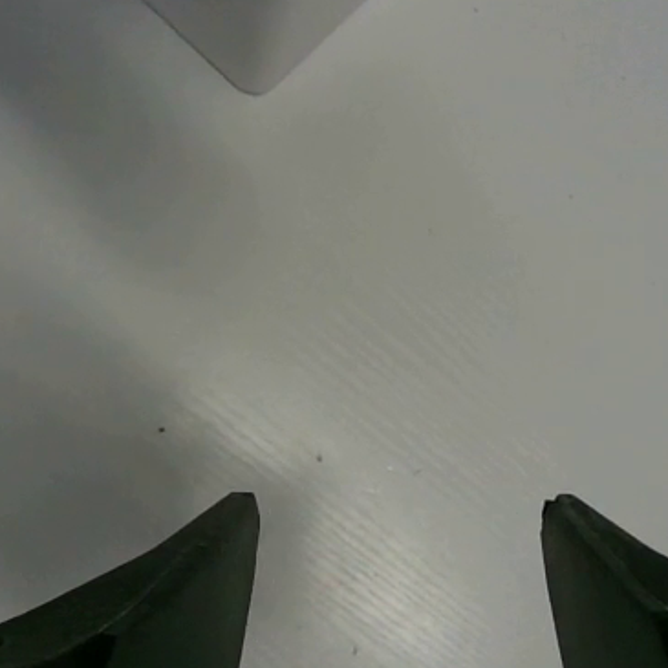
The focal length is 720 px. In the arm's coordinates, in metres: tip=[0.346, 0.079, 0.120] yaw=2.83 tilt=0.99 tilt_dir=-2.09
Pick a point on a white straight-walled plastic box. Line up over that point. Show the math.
White straight-walled plastic box: at (249, 26)
Going straight down, the gripper lands at: (297, 499)
Error right in the picture ≈ -0.026 m
Error up in the picture ≈ 0.161 m
Picture right, in the arm's axes = (cos(yaw), sin(yaw)) = (cos(2.83), sin(2.83)) = (-0.952, 0.307)
Picture up, in the arm's axes = (-sin(yaw), cos(yaw)) = (-0.307, -0.952)
Move = error right × picture right + error up × picture up = -0.026 × (-0.952, 0.307) + 0.161 × (-0.307, -0.952) = (-0.025, -0.161) m
New position = tip + move = (0.346, 0.079) + (-0.025, -0.161) = (0.321, -0.082) m
Distance to move = √((-0.025)² + (-0.161)²) = 0.163 m
Lined up already (within 0.02 m)? 0.163 ≥ 0.02, so no
